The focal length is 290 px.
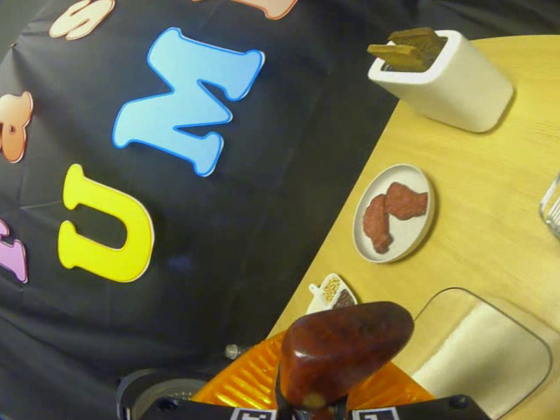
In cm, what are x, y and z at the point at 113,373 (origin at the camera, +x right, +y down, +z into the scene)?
(-76.5, 79.4, 84.3)

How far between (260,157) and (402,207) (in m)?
0.370

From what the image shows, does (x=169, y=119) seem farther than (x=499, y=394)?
Yes

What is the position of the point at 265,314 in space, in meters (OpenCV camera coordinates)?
(-0.053, 0.376, 0.828)

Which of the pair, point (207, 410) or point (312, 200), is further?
point (312, 200)

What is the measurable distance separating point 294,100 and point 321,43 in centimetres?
19.7

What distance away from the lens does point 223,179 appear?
0.682 metres

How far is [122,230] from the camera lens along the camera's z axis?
689 millimetres

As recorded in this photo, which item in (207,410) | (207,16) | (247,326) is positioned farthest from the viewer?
(247,326)

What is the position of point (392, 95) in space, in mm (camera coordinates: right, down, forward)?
(296, -360, 654)

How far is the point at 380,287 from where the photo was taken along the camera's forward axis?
1.528ft

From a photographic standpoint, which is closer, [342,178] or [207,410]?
[207,410]

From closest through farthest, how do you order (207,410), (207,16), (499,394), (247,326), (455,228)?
(207,410), (499,394), (455,228), (207,16), (247,326)

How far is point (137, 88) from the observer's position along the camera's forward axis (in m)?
0.577

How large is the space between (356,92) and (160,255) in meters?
0.728

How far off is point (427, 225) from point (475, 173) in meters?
0.124

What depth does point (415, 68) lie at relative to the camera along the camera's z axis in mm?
309

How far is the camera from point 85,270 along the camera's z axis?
0.706 m

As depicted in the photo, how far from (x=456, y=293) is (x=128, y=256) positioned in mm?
789

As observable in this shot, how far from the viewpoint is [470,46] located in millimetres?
240

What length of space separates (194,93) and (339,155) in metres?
0.411

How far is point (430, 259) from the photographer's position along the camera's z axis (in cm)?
38.3

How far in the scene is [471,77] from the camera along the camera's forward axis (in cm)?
26.4
